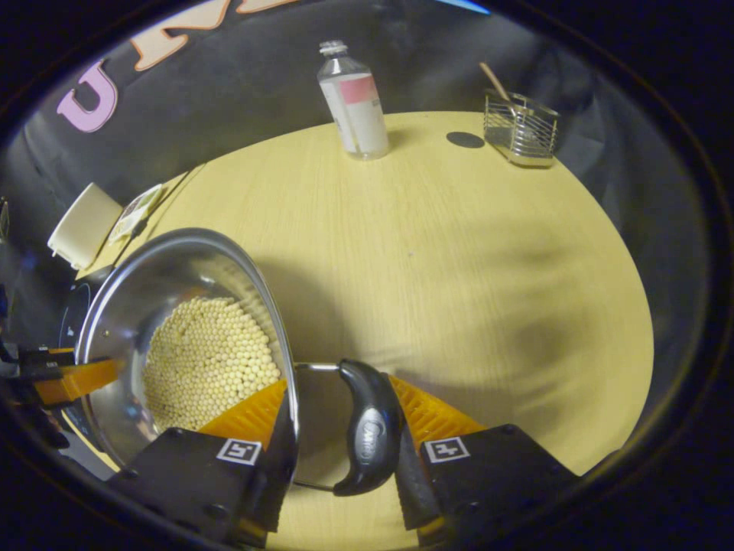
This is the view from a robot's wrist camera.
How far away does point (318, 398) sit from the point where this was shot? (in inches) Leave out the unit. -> 6.0
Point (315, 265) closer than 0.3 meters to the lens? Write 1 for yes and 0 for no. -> 1
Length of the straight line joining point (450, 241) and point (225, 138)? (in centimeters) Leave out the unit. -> 50.4
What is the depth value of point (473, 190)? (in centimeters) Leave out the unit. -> 23.8
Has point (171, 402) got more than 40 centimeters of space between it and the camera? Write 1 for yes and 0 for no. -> 0
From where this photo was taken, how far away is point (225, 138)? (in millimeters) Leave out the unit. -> 381
